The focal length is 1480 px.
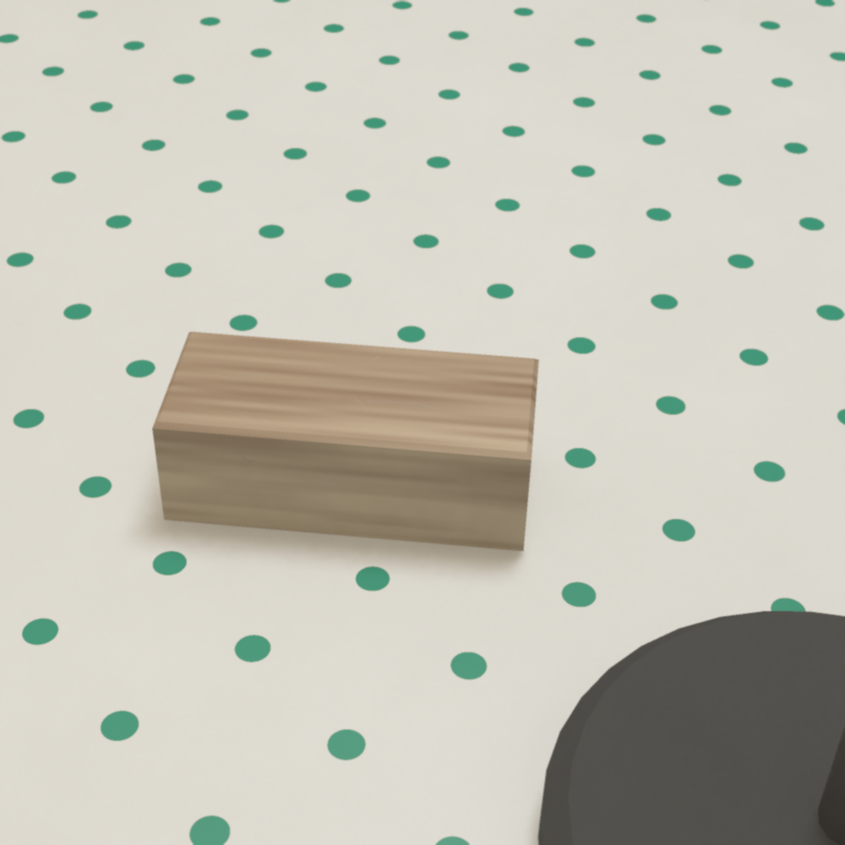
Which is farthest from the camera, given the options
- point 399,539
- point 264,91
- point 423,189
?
point 264,91

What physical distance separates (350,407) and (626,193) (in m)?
0.178

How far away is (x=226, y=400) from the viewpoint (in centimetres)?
35.5

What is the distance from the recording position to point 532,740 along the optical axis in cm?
32.0

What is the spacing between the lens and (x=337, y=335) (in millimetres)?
430

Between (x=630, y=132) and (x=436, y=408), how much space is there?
210mm

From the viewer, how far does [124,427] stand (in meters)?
0.397

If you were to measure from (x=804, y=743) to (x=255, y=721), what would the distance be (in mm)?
116

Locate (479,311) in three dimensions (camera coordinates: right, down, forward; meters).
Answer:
(0.017, -0.033, 0.440)

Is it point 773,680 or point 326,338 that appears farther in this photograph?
point 326,338

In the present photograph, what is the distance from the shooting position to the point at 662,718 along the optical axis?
30.2cm

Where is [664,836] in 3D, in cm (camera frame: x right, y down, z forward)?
(4.6, 7.8, 28.1)

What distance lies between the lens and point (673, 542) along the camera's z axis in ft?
1.204

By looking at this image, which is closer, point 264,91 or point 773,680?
point 773,680

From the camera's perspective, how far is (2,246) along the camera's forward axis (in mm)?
462

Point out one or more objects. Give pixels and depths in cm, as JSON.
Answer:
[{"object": "block", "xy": [348, 440], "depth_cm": 34.6}]

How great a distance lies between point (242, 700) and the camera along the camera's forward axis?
0.326 metres

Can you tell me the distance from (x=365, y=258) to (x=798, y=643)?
20.0 cm
